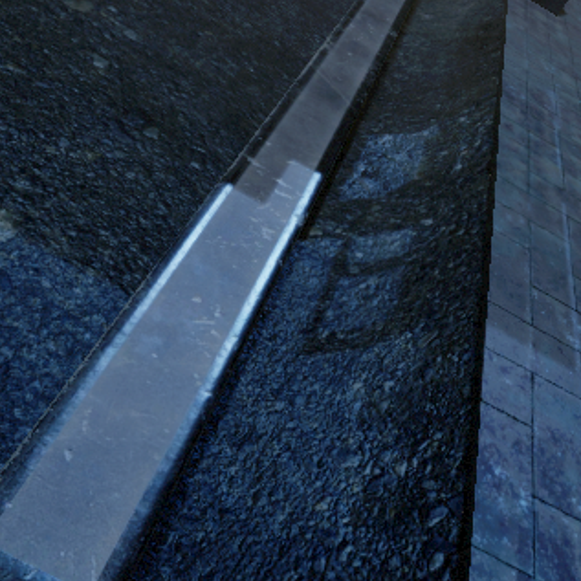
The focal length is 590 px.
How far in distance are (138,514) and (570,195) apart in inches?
187

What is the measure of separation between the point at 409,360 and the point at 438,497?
1058 mm

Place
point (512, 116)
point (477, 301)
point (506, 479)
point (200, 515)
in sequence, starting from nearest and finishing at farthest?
point (506, 479) < point (200, 515) < point (477, 301) < point (512, 116)

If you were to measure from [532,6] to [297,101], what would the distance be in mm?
6451

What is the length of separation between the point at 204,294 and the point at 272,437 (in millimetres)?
1024

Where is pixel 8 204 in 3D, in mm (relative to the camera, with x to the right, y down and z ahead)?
(-2002, -646, 4314)

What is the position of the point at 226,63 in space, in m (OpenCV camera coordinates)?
(-0.72, -2.61, 6.46)

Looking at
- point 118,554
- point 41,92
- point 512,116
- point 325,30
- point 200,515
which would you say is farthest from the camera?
point 325,30

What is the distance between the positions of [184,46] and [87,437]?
15.8 feet

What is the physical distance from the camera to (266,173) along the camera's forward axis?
4462 millimetres

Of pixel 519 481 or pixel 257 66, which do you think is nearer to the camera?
pixel 519 481

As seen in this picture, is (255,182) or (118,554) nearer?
(118,554)

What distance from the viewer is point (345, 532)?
3377 millimetres

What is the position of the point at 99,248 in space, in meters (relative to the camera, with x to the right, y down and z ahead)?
(-1.38, -0.34, 4.40)

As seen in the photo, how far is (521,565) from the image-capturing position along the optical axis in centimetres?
294

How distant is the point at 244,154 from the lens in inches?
177

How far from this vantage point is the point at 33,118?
4873 millimetres

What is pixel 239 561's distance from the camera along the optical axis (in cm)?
337

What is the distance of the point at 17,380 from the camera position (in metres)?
3.67

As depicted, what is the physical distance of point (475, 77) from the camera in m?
7.22

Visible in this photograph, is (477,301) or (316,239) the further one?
(316,239)

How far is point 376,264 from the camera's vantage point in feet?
16.3

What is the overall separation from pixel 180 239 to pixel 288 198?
991 millimetres
